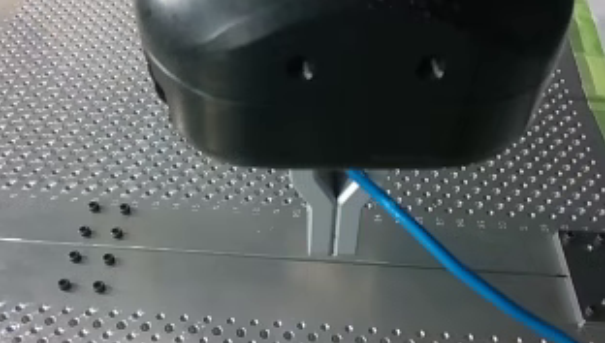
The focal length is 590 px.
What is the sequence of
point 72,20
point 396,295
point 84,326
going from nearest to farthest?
point 84,326, point 396,295, point 72,20

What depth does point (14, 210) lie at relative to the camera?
1.857ft

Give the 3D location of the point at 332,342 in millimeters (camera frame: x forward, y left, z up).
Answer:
(479, -25, -141)

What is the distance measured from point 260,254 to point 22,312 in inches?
8.23

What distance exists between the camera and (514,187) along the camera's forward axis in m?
0.611

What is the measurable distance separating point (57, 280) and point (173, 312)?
0.364 ft

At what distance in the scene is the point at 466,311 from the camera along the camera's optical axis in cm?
50.6

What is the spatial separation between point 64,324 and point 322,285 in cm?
22.1

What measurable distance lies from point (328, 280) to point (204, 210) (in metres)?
0.143

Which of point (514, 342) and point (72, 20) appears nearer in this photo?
point (514, 342)

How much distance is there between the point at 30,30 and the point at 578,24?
73.3 cm

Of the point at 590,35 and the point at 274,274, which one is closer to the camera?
the point at 274,274

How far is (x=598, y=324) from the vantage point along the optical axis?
1.642ft

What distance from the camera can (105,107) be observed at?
677mm

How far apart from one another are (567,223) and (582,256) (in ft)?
0.141

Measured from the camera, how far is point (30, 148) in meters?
0.626

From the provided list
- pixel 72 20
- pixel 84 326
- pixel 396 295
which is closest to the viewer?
pixel 84 326

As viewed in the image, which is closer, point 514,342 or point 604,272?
point 514,342

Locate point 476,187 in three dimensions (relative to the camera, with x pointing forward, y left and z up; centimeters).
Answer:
(60.9, -17.8, -1.6)

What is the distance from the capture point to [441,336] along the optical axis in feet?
1.606

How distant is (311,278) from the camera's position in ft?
1.717

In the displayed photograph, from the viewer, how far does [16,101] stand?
0.678 metres

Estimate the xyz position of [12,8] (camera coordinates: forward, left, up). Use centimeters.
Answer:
(81.3, 39.4, 22.1)
